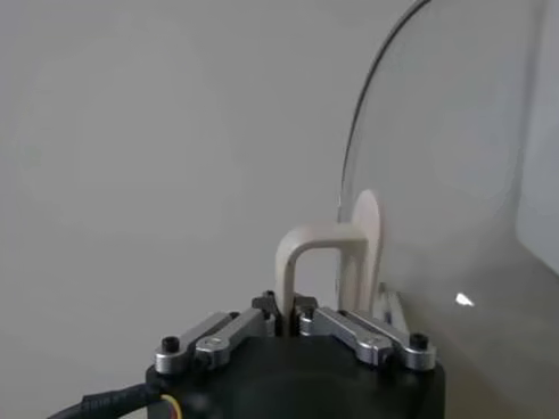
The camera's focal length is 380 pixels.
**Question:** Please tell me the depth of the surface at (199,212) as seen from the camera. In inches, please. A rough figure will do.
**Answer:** 26in

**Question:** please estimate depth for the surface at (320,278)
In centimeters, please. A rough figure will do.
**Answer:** 68cm

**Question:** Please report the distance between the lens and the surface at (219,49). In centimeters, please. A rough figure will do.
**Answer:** 56cm

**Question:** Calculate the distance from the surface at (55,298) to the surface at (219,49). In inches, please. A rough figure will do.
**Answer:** 24in

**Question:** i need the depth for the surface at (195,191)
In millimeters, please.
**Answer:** 644mm

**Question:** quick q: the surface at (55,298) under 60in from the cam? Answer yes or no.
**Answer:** yes

